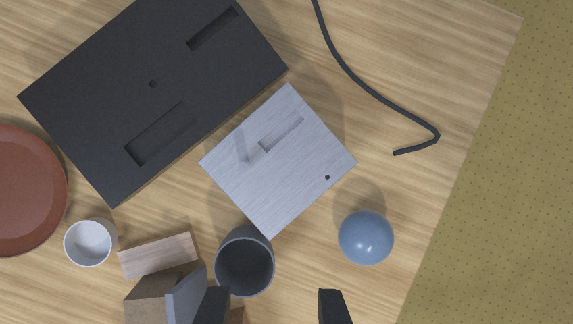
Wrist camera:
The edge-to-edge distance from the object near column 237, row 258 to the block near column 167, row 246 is 2.2 cm.
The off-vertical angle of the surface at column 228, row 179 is 90 degrees.
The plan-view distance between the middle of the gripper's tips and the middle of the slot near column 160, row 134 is 10.6 cm.
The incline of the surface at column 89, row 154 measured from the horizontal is 0 degrees.
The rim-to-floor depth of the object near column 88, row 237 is 2.0 cm.
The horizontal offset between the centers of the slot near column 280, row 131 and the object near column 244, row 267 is 13.0 cm.
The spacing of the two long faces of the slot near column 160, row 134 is 2.4 cm.
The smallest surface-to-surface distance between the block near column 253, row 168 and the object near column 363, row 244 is 4.2 cm.
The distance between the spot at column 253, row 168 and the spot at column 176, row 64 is 11.9 cm.
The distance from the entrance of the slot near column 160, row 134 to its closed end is 0.8 cm.
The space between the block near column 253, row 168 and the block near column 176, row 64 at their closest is 0.9 cm.
